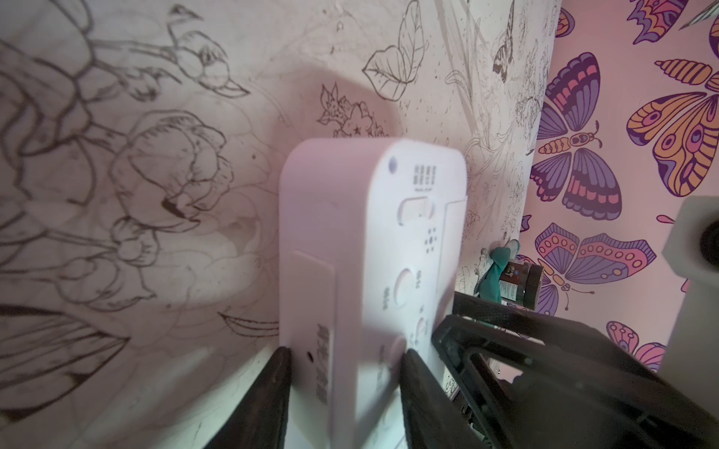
1. Tell me the distance from the viewpoint to the spot at pixel (320, 24). In m, please.
0.101
2. Distance of the spot at pixel (565, 201) from the lens? In m, please.
0.548
3. What depth would a depth sensor at the camera report for the spot at pixel (625, 384)? In m, please.
0.090
4. Give me the direct distance from the spot at pixel (464, 36) to the spot at pixel (369, 413). In m, please.
0.246
5. Depth check: which is nearer the camera, the spot at pixel (369, 413) or the spot at pixel (464, 36)?
spot at pixel (369, 413)
6. Find the distance between the spot at pixel (208, 373) and the camera. In m, please.
0.089
7. If I drew a straight line from the spot at pixel (565, 201) to the spot at pixel (625, 384), how long would it be? In m, please.
0.601
